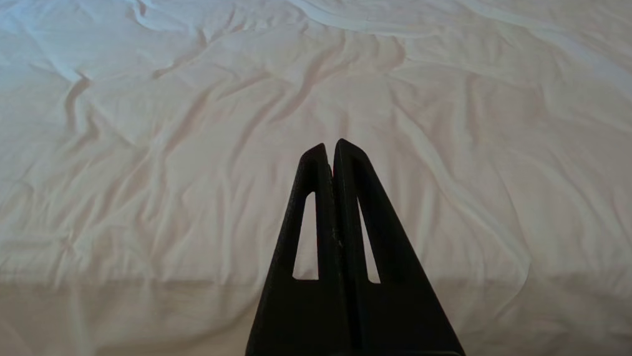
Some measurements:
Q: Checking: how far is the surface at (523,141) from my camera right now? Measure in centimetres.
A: ~45 centimetres
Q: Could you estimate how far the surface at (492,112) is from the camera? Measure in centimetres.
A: ~49 centimetres
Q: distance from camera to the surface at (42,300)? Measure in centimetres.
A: ~36 centimetres
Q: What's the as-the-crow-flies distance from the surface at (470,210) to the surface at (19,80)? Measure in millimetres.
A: ~605 millimetres
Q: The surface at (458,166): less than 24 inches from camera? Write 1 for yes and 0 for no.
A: 1
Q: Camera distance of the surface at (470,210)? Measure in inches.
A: ~15 inches
